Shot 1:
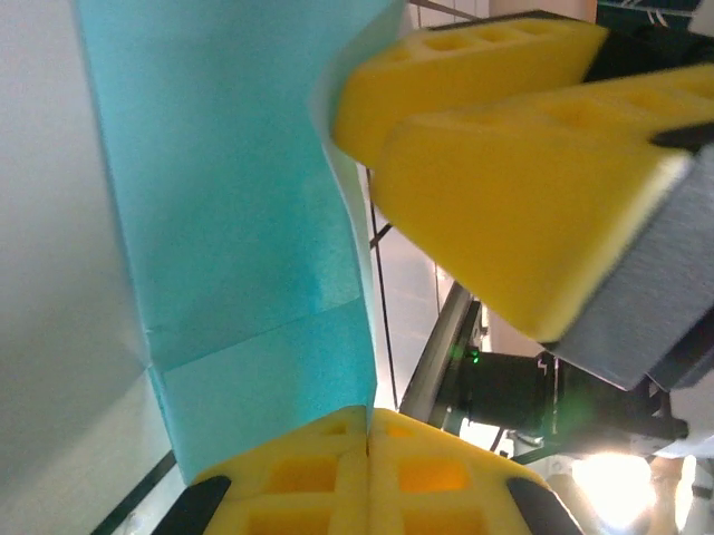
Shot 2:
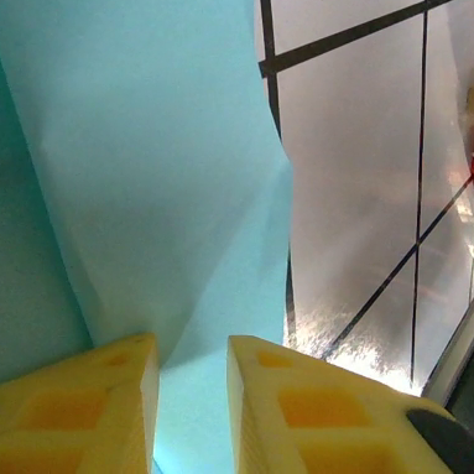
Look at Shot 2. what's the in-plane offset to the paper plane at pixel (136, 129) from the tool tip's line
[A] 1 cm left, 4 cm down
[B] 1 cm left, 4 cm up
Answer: B
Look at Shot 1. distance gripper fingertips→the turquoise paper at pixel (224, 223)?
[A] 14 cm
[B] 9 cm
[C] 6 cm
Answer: C
